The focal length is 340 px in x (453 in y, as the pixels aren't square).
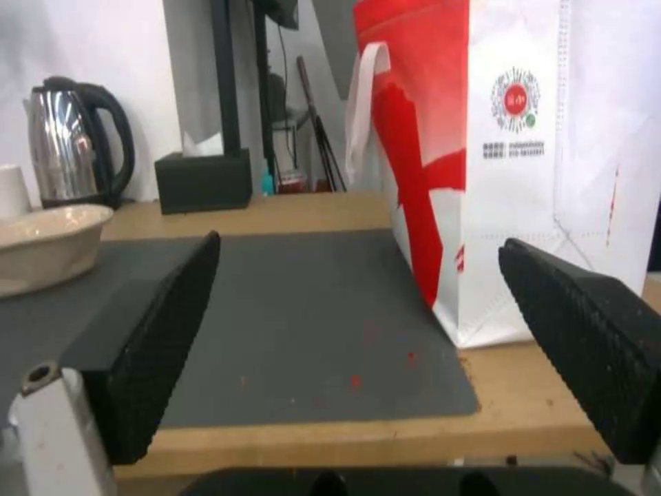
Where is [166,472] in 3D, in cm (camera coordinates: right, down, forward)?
(-13.3, 13.5, 26.6)

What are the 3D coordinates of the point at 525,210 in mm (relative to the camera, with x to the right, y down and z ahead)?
(184, -27, 319)

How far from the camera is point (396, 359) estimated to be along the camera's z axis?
345mm

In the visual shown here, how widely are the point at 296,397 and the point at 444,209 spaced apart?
0.651 ft

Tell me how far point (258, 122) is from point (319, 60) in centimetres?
175.8

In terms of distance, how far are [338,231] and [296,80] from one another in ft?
7.95

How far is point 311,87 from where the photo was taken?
2867 millimetres

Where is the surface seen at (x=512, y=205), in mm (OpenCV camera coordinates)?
(172, -30, 319)

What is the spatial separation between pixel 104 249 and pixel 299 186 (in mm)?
1044

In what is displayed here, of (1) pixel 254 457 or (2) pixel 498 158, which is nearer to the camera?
(1) pixel 254 457

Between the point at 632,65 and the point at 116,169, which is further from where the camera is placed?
the point at 116,169

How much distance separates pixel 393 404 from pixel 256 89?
1159mm

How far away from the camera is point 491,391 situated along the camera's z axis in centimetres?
30.4

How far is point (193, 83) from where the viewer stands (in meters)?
0.93

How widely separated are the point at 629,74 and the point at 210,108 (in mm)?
987

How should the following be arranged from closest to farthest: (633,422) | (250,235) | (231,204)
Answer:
(633,422) < (250,235) < (231,204)

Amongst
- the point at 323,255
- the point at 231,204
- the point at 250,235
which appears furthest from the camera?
the point at 231,204

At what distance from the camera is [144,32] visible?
80.5 cm

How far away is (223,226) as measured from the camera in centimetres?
71.8

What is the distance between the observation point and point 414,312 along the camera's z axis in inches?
16.36

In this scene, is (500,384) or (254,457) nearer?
(254,457)

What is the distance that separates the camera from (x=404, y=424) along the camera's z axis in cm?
27.8

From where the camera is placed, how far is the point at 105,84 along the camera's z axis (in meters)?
0.84
